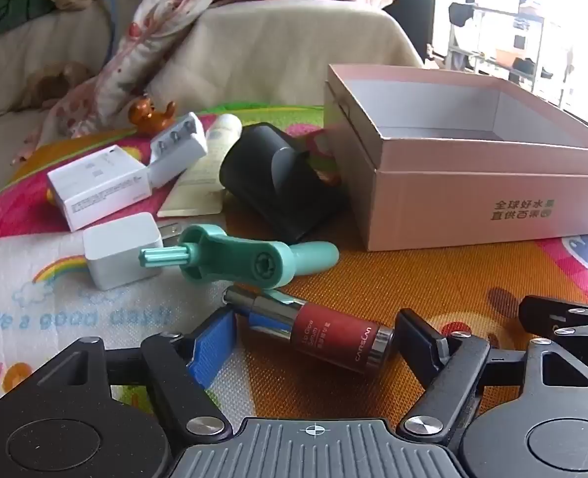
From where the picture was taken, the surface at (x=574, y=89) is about 168 cm away.
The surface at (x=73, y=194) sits 22 cm from the camera.
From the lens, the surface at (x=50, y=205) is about 25 cm away.
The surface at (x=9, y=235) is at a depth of 22 cm.
